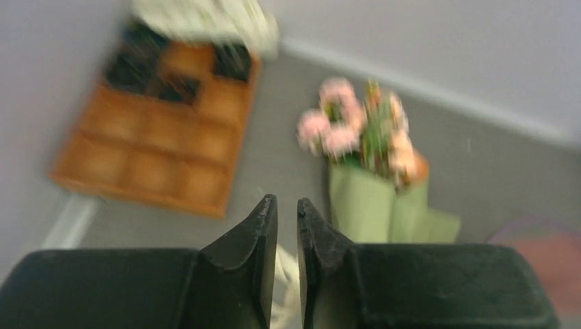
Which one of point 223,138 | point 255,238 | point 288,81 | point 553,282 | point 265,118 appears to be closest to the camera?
point 255,238

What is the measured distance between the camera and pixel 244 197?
541mm

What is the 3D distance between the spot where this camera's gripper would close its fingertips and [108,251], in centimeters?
11.7

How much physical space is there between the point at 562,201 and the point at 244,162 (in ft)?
2.534

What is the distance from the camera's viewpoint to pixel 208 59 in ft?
1.939

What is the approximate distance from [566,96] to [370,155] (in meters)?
0.538

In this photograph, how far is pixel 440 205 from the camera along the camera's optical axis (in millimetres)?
630

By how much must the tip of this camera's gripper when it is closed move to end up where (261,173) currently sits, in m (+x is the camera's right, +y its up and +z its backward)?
(-0.053, 0.004, -0.419)

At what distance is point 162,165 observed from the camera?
20.55 inches

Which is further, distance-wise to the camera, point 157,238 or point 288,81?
point 288,81

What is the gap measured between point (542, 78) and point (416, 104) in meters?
0.271

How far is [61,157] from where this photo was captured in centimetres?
46.0

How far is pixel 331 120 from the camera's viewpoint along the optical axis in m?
0.610

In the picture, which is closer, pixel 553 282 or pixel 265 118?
pixel 553 282

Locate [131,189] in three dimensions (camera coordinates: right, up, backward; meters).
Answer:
(-0.264, -0.038, -0.491)

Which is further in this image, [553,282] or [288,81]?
[288,81]

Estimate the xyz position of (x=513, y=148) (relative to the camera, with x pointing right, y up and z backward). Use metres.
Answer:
(0.576, 0.047, -0.755)

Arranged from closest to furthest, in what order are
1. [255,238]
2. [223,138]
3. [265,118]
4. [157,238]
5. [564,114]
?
[255,238] < [157,238] < [223,138] < [265,118] < [564,114]

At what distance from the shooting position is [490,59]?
25.67 inches

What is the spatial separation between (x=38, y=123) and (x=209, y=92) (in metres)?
0.268

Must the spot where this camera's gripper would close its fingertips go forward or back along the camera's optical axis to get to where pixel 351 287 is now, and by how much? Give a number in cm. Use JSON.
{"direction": "back", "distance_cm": 11.1}

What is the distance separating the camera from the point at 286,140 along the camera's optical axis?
611mm

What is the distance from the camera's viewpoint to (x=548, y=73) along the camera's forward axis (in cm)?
65.2

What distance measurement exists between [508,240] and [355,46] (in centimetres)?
54.6

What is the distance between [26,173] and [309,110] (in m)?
0.500

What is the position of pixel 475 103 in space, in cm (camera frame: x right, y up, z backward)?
(48.1, 16.4, -76.1)

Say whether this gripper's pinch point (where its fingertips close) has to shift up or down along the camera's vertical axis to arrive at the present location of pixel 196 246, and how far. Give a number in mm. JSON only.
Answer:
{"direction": "down", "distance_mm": 114}
